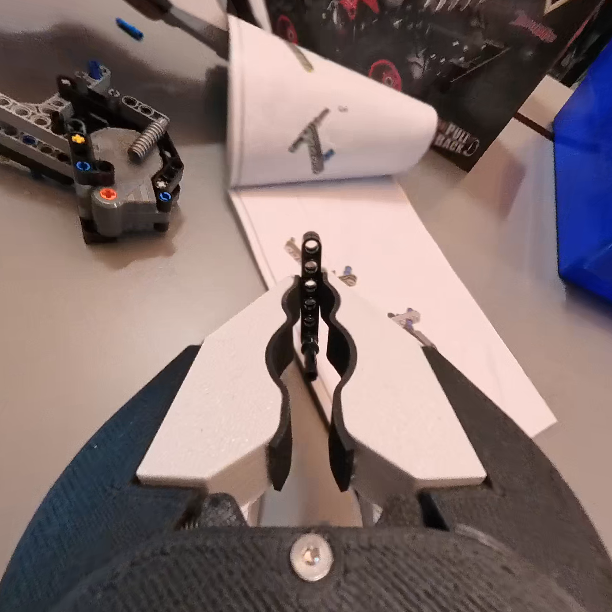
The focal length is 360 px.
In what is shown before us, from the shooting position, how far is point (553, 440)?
0.194 meters

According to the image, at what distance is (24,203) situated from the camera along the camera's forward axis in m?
0.183

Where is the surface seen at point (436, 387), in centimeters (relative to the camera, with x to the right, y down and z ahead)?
(3.0, 1.9, 8.1)

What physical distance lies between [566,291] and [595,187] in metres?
0.084

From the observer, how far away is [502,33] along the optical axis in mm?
236

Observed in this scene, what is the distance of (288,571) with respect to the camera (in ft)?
0.157

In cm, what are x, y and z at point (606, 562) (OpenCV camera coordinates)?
(4.5, 3.8, 5.2)

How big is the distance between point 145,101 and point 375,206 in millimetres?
173

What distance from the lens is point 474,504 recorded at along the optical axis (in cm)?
5.9

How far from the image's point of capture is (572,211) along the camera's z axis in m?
0.285

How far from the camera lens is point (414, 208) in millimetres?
263

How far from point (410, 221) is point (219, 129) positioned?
0.489ft

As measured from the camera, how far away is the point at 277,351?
0.098 metres

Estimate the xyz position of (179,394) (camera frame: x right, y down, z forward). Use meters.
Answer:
(-0.028, 0.020, 0.080)

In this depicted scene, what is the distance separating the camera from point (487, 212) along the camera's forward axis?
0.286 metres
